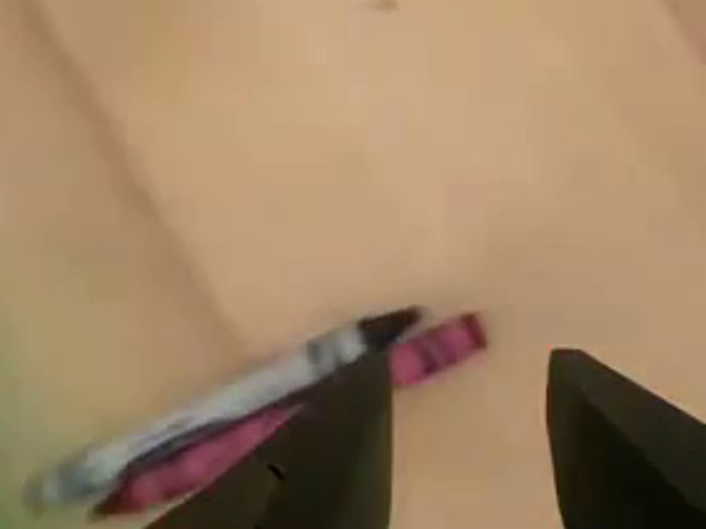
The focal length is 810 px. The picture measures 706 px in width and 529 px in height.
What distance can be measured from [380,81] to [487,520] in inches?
3.72

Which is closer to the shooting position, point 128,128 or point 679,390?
point 679,390

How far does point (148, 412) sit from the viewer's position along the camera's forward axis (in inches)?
7.10

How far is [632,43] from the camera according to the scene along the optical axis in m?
0.163

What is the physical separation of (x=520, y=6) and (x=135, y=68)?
0.086m

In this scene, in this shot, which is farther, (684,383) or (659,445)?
(684,383)

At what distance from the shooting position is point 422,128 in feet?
0.560

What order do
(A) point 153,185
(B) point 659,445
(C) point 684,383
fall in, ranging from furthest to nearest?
(A) point 153,185 → (C) point 684,383 → (B) point 659,445

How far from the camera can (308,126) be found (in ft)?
0.576

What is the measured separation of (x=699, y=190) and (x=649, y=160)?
0.038 ft

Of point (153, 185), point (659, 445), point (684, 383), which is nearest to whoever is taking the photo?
point (659, 445)

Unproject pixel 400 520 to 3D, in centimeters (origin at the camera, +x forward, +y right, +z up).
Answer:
(16.9, 1.0, -5.3)

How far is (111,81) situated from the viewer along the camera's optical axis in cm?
18.4

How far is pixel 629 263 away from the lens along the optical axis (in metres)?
0.162

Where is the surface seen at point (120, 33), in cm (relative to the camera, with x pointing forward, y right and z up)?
(18.4, -5.2, 5.2)

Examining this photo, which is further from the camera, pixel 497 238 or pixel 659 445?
pixel 497 238

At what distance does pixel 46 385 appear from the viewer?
0.607 feet

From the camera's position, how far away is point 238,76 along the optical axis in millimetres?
179

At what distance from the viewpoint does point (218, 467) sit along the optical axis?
170 mm

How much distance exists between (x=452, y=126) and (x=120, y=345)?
87mm

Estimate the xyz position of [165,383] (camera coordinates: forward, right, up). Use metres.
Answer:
(0.180, -0.040, -0.026)

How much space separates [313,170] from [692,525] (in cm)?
12.3

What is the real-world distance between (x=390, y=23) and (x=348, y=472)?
0.124m
